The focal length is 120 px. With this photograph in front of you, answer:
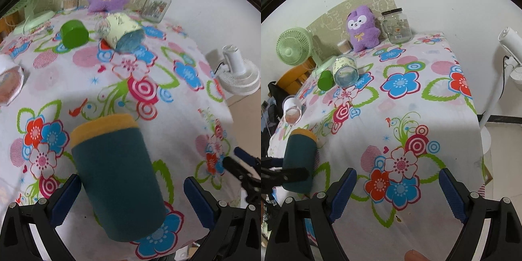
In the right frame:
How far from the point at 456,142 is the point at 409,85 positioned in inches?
5.23

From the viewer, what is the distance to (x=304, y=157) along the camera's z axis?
0.166 metres

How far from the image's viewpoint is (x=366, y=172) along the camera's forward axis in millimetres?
152

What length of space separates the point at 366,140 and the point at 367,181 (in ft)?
0.201

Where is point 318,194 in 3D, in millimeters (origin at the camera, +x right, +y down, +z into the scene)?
(-54, 45, 69)

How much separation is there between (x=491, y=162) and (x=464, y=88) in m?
0.783

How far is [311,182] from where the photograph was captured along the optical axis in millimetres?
168

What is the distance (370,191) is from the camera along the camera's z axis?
0.447 feet

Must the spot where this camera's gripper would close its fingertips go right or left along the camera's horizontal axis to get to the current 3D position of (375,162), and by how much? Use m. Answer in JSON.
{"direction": "left", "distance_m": 0.028}

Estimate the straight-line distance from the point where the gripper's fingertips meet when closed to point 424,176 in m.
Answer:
0.030

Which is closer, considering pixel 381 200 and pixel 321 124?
pixel 381 200

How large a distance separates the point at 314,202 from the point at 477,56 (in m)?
0.722

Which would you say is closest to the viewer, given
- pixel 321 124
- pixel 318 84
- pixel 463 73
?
pixel 463 73

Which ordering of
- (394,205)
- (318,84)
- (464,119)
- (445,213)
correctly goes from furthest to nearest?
(318,84) → (464,119) → (394,205) → (445,213)

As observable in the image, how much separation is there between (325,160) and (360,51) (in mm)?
472

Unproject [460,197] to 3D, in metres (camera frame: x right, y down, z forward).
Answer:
(0.046, 0.044, 0.065)

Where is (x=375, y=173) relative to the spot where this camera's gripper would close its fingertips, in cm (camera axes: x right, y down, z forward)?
(-2.7, 1.0, 2.0)

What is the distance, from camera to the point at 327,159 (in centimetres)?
18.6

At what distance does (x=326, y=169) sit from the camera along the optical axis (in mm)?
176

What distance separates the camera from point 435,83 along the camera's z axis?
0.199 m

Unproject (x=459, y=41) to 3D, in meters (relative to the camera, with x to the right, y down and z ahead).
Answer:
(0.299, -0.413, 0.391)

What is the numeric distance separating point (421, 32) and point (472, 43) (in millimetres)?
246

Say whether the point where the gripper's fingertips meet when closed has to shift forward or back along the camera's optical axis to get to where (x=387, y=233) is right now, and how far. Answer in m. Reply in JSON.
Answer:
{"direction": "back", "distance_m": 0.024}

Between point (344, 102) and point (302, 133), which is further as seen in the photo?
point (344, 102)

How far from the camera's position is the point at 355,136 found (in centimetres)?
19.0

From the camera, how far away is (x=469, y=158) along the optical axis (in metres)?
0.120

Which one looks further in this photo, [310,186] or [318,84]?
[318,84]
